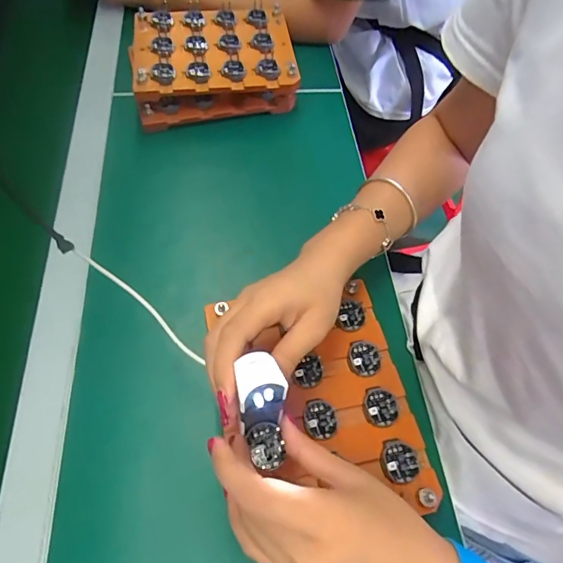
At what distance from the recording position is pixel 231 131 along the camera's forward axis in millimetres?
528

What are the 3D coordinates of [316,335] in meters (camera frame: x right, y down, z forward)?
(0.022, 0.036, 0.303)

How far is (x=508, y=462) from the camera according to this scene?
1.133 feet

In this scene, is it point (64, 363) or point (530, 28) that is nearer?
point (530, 28)

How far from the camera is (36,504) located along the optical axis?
0.322 meters

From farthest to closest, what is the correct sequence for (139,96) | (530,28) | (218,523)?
(139,96) > (218,523) > (530,28)

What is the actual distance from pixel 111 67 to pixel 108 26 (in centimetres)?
8.8

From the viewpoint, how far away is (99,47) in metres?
0.643

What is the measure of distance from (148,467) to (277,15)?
0.529 metres

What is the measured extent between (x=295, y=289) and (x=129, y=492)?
0.217 m

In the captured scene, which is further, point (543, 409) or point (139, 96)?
point (139, 96)

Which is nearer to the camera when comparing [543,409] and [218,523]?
[543,409]

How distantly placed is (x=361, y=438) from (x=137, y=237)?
0.891 feet

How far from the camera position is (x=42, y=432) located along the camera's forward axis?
34.4cm

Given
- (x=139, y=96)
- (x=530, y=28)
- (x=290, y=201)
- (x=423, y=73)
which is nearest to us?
(x=530, y=28)

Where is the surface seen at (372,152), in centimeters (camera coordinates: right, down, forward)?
(17.0, -24.8, 84.1)

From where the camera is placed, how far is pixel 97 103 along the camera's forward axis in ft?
2.452

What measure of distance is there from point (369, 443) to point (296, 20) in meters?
0.503

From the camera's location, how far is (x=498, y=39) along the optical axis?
0.279 meters

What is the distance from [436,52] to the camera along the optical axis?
685mm

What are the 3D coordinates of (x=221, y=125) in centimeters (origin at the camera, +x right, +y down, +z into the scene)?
(-7.5, -19.2, 52.0)

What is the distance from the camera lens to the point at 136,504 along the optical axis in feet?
1.148

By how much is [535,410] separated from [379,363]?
0.446 feet
